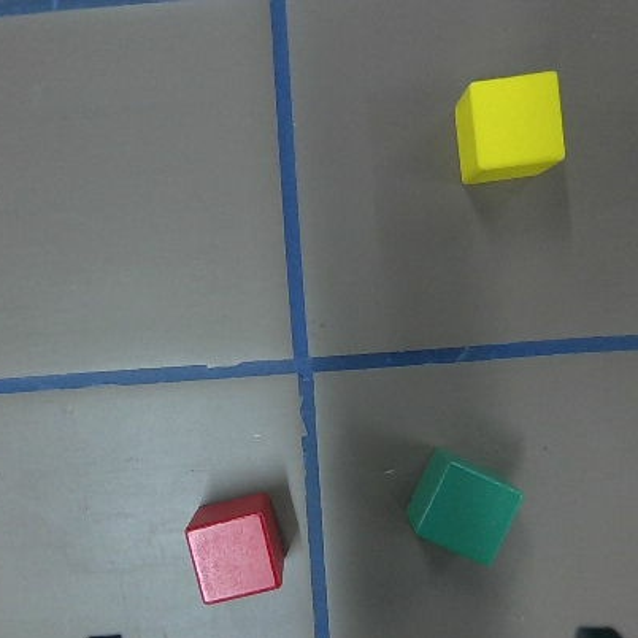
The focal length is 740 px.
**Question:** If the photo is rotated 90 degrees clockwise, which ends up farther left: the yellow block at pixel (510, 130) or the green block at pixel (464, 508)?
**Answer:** the green block

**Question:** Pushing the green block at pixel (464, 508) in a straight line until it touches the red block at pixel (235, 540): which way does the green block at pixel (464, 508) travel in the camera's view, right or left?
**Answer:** left

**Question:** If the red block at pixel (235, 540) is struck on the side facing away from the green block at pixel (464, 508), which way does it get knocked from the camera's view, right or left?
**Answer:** right

